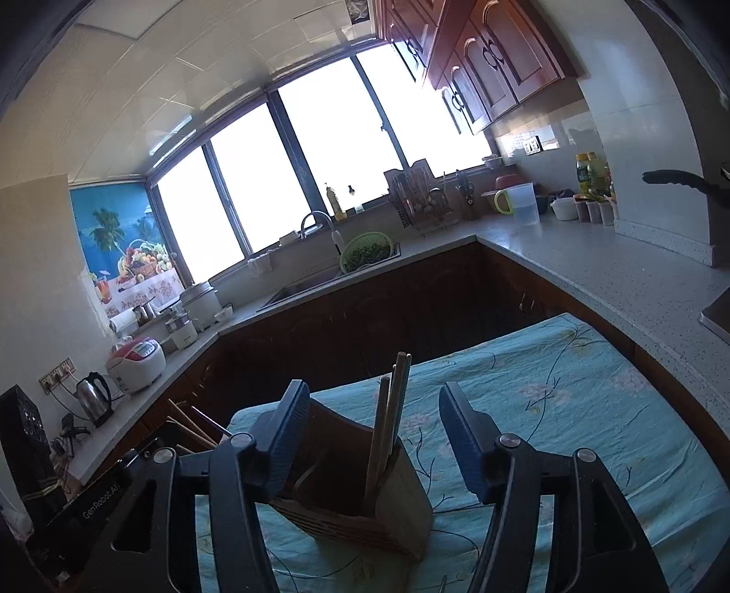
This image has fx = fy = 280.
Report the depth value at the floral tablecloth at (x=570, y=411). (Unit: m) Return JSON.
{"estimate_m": 0.28}
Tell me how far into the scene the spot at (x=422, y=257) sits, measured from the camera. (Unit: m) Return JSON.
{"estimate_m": 1.18}
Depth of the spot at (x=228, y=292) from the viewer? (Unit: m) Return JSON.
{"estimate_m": 1.90}
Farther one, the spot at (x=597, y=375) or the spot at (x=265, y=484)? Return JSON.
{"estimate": "spot at (x=597, y=375)"}
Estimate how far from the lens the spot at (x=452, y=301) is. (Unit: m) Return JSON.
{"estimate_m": 1.25}
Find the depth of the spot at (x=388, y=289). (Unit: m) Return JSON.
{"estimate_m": 1.25}
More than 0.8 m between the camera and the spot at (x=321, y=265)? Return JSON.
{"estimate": true}
